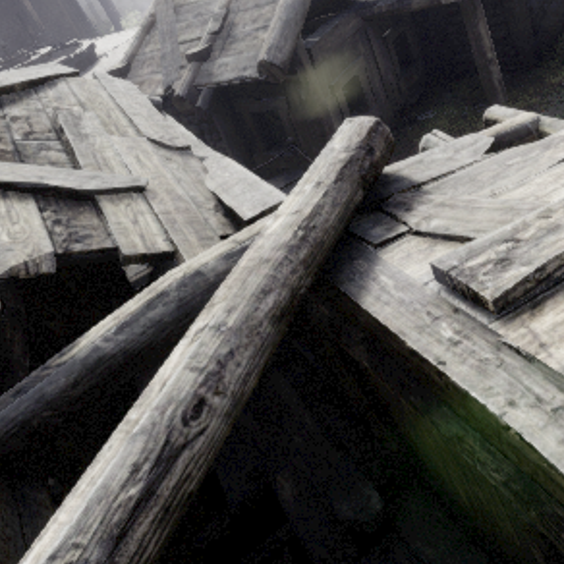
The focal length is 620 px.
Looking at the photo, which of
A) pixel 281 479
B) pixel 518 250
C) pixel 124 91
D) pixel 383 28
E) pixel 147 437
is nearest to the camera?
pixel 147 437

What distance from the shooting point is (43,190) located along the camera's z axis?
5138mm

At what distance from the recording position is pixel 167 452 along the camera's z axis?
285cm

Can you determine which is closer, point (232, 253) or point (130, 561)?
point (130, 561)

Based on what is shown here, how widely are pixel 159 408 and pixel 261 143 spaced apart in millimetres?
10287

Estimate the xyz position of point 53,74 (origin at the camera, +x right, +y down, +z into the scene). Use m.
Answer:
(-2.70, -2.52, 7.47)

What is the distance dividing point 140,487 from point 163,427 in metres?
0.25

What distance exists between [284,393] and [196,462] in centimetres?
508

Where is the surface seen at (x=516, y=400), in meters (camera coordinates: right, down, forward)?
(1.00, 0.49, 2.65)

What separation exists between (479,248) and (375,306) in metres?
0.65

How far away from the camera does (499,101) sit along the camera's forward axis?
11.7 m

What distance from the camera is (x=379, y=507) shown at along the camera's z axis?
18.9 ft

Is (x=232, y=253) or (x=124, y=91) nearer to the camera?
(x=232, y=253)

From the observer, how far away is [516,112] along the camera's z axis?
531 centimetres

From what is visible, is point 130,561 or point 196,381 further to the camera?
point 196,381

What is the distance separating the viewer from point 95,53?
26.5 m

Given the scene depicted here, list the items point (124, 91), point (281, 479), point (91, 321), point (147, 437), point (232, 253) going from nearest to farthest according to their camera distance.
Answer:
point (147, 437), point (232, 253), point (281, 479), point (124, 91), point (91, 321)

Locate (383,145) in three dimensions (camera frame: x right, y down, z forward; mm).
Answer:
(743, -998, 4341)

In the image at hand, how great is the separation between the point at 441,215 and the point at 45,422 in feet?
8.90

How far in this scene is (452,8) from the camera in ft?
42.7

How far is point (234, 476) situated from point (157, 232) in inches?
131

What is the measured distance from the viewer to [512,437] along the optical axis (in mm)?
2652

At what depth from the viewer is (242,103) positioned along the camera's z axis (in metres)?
12.1
